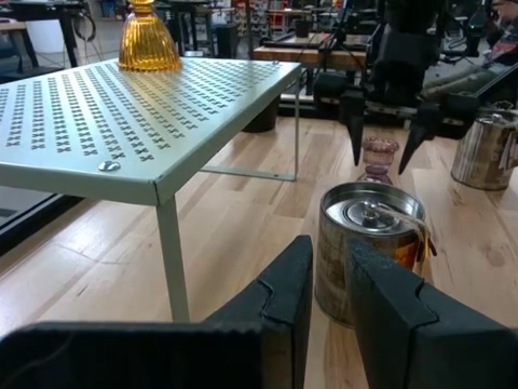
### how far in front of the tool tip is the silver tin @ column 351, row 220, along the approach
133mm

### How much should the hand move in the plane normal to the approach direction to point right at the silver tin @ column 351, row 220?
Right by 28mm and down by 45mm

